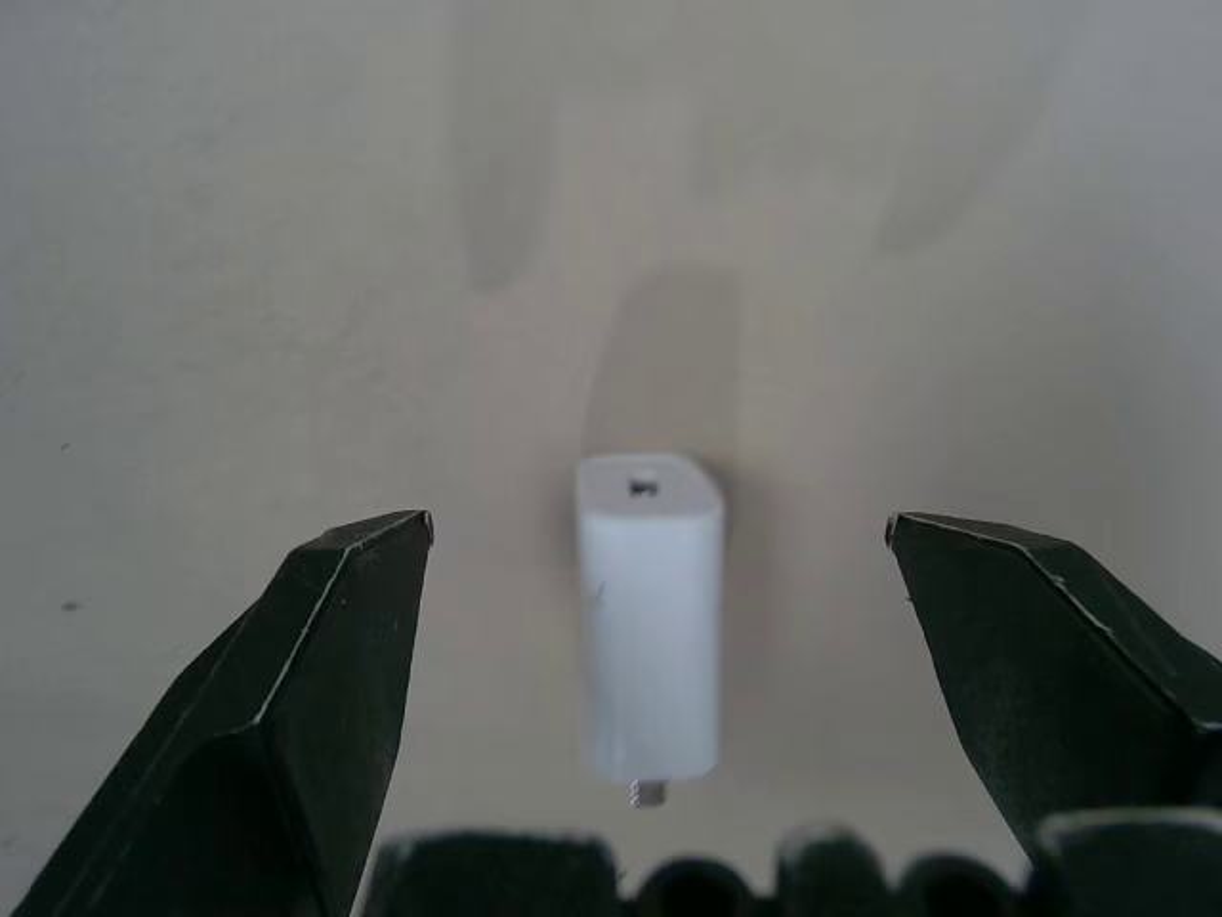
### What's the camera's distance to the white charger? Roughly is fine.
13 cm

### What's the camera's distance to the table? Roughly is fine.
14 cm

### Does the white charger measure less than 1 cm from side to side?
No

